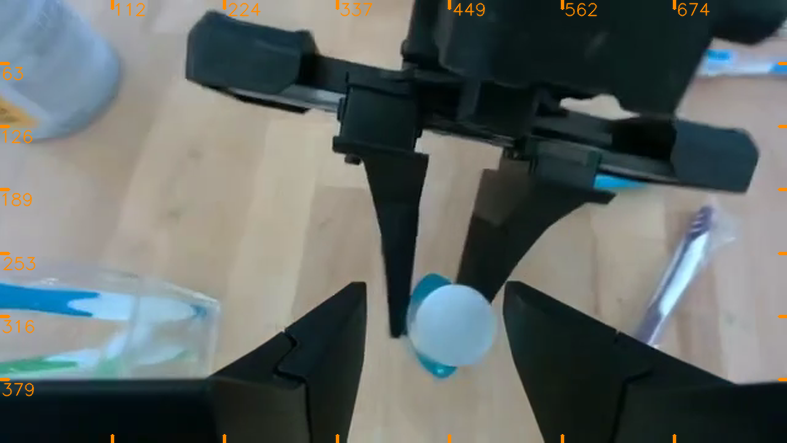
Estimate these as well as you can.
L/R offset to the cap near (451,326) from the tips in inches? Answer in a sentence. Compared with the fingertips, the cap near (451,326) sits off to the side by 0.2 inches to the right.
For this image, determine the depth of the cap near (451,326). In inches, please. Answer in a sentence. Seen from the camera, the cap near (451,326) lies at a depth of 4.2 inches.
